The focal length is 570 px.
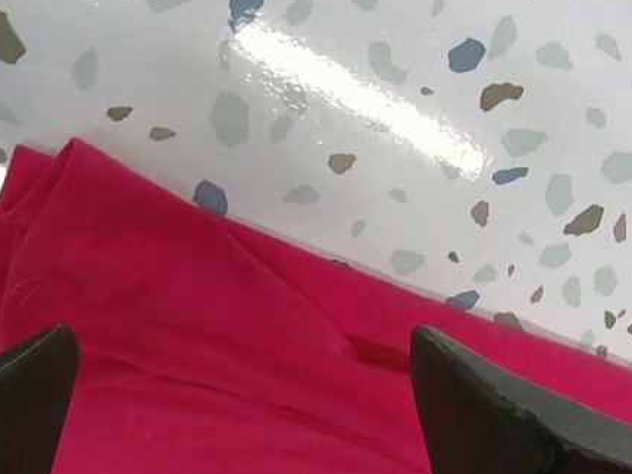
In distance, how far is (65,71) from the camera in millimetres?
192

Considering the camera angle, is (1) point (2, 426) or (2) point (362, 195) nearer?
(1) point (2, 426)

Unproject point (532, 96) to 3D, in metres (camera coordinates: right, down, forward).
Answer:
(0.088, -0.058, 0.241)

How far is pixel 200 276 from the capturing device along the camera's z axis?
0.718 feet

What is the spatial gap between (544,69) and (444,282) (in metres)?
0.10

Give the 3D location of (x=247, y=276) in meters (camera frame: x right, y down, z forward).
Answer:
(-0.027, 0.016, 0.224)

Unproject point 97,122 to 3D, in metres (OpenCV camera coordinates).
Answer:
(-0.078, -0.041, 0.199)

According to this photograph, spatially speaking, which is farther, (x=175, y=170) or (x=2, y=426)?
(x=175, y=170)

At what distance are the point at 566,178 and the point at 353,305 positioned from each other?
10.8 cm

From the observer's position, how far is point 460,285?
25.6cm

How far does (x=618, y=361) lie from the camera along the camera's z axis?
0.29m

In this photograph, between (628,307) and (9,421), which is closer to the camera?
(9,421)

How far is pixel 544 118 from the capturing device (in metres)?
0.24

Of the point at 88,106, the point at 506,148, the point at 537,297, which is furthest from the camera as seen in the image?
the point at 537,297

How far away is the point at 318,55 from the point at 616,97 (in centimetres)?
13.2

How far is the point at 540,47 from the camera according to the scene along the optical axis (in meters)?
0.24

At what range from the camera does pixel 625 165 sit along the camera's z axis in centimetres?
26.1

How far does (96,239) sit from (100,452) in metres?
0.09

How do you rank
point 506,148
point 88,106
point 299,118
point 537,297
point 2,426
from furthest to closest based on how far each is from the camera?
1. point 537,297
2. point 506,148
3. point 299,118
4. point 88,106
5. point 2,426

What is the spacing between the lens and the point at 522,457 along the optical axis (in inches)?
3.39

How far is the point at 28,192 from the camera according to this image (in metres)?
0.20

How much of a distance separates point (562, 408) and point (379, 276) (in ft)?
0.50

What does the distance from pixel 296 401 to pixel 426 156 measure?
116 mm
